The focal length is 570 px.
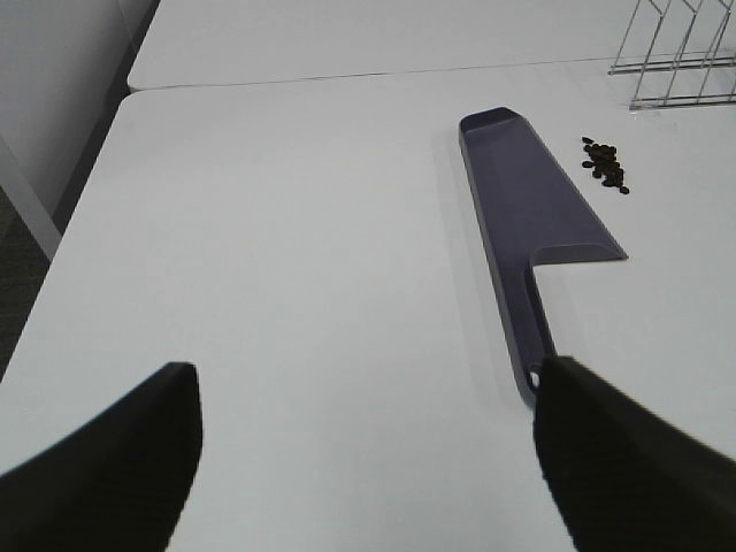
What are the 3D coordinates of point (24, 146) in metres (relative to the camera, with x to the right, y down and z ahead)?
(-0.330, -0.101, 0.555)

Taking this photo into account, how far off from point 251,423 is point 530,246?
270 mm

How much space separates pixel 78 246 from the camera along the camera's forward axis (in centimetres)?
50.9

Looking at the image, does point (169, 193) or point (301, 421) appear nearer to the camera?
point (301, 421)

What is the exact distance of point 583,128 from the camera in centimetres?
60.0

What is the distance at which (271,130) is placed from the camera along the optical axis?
614 mm

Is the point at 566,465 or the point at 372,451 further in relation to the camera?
the point at 372,451

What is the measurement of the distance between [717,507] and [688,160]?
57.5cm

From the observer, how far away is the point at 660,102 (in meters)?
0.625

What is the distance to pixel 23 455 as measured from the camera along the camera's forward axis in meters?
0.381

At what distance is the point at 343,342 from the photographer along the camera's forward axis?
43.0cm

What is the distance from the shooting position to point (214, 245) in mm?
503

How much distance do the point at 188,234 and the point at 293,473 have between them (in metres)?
0.244

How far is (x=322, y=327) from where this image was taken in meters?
0.439

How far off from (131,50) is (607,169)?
0.684 meters

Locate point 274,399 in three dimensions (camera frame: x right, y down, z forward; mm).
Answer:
(-64, 105, 400)

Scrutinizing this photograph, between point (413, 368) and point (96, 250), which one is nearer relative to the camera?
point (413, 368)

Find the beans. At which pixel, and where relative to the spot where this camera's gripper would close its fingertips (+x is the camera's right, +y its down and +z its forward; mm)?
(605,165), offset (234, -116, 438)
